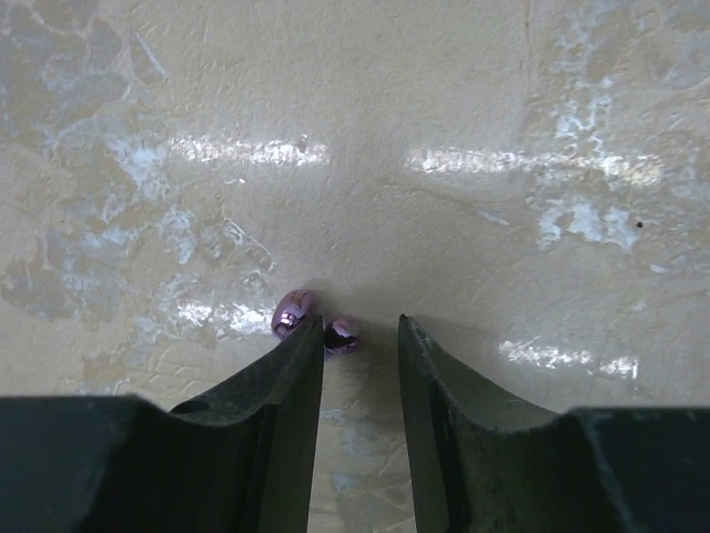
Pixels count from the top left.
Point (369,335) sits 15.5 centimeters from the camera.
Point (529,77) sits 13.4 centimeters from the camera.
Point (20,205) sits 17.8 centimeters from the camera.
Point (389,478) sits 16.1 centimeters from the camera.
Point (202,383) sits 17.2 centimeters from the camera.
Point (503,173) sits 13.9 centimeters from the camera.
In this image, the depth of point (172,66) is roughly 15.7 centimeters.
